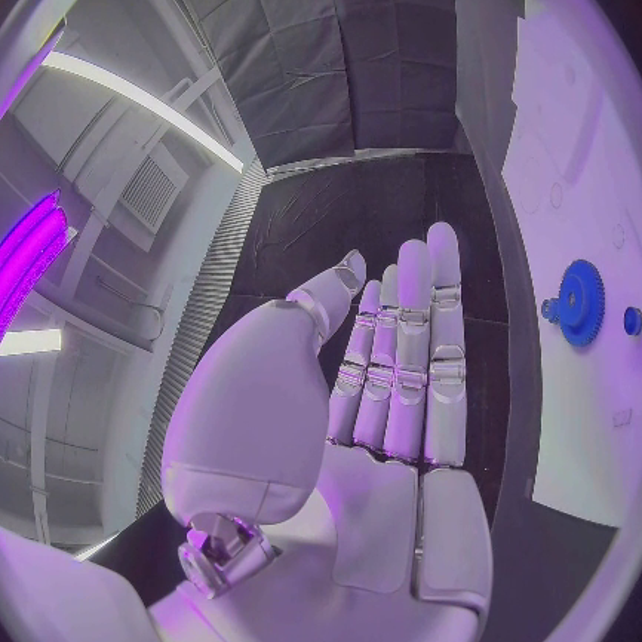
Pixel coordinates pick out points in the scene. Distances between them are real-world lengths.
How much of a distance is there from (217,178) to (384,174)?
1.74 m

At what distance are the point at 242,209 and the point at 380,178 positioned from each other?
3.299 feet

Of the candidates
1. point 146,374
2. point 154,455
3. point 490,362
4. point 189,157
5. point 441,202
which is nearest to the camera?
point 490,362

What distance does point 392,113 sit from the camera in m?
0.79

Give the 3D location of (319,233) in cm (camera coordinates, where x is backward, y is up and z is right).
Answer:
(-95.8, 34.6, -0.6)

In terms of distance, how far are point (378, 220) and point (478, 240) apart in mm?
435

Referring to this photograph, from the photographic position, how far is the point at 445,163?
79.8 cm

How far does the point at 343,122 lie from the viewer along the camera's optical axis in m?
0.89

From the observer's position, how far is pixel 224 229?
139.1 centimetres

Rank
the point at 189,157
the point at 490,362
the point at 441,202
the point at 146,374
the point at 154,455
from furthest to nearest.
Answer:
the point at 189,157 → the point at 146,374 → the point at 154,455 → the point at 441,202 → the point at 490,362

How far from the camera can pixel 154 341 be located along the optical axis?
135.6cm

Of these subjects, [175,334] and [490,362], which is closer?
[490,362]

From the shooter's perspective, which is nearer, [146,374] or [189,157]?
[146,374]

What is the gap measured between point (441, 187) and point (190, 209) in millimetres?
2094

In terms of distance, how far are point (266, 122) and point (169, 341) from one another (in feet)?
4.61

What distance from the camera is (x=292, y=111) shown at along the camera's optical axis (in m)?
0.89

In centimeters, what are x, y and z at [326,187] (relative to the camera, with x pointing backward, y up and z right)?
(-104.7, 60.5, 3.8)

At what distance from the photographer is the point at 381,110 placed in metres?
0.79

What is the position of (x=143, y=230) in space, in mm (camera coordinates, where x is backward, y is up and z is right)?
(-1326, 680, -1614)

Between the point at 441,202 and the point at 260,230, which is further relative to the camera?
the point at 260,230

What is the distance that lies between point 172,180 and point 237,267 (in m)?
1.20

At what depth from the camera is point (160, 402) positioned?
112.6cm

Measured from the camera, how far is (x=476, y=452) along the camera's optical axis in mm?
480
